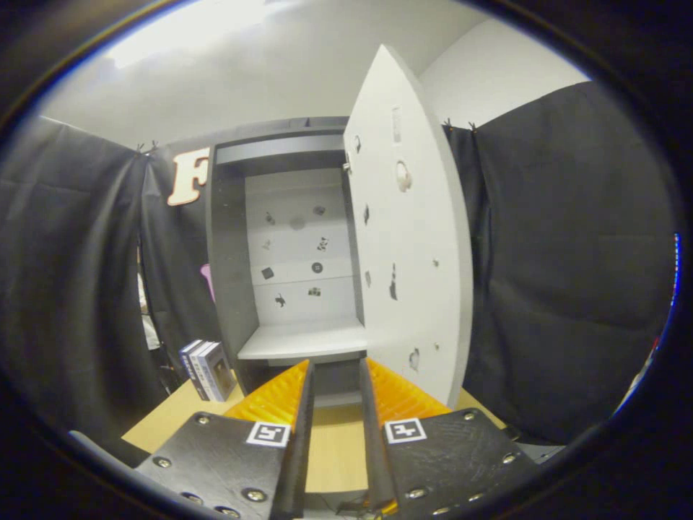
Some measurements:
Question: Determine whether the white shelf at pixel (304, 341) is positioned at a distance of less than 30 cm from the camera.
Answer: Nope.

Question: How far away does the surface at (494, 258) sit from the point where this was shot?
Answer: Approximately 97.7 cm.

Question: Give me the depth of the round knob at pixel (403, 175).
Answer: Approximately 24.1 cm.

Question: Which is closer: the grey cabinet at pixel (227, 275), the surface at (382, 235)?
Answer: The surface at (382, 235).

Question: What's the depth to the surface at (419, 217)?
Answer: Approximately 22.3 cm.

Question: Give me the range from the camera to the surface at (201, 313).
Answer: Approximately 83.2 cm.

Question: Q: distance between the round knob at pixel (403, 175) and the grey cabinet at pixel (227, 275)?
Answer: Approximately 47.5 cm.

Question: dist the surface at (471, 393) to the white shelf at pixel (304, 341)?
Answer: Approximately 113.8 cm.

